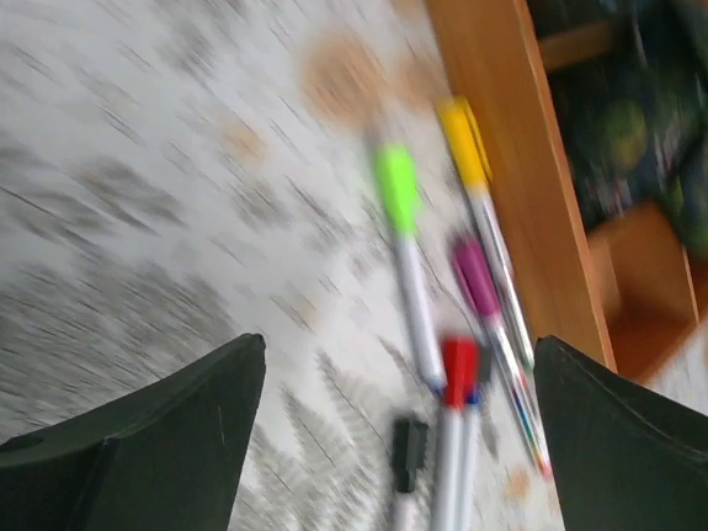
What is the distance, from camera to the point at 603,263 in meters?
0.307

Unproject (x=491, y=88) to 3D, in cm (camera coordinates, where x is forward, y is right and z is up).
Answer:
(22.8, 6.1, 7.8)

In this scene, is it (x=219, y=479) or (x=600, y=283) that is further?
(x=600, y=283)

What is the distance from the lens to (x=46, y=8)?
168 millimetres

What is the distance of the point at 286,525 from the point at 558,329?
152 mm

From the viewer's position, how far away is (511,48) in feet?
0.695

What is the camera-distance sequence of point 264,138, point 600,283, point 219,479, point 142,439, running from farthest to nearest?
point 600,283, point 264,138, point 219,479, point 142,439

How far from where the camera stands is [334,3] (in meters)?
0.216

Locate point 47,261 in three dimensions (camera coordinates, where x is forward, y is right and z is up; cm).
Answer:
(16.8, -9.1, 0.1)

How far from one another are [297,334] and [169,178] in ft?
0.240

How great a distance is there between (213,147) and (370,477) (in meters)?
0.149

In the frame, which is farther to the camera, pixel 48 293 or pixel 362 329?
pixel 362 329

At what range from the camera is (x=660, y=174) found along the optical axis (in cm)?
21.2

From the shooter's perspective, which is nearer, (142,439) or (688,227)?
(142,439)

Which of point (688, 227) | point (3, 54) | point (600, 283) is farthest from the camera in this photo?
point (600, 283)

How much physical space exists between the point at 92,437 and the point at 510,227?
21.0cm

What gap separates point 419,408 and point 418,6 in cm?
18.1

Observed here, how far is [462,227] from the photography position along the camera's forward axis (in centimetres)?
25.2

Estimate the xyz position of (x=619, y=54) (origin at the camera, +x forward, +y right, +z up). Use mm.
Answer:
(221, 116, 92)

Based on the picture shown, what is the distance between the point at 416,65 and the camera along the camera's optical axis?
0.778 feet

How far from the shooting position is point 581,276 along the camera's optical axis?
228mm

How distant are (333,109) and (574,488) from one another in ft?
0.538

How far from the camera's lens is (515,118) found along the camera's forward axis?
0.224 meters
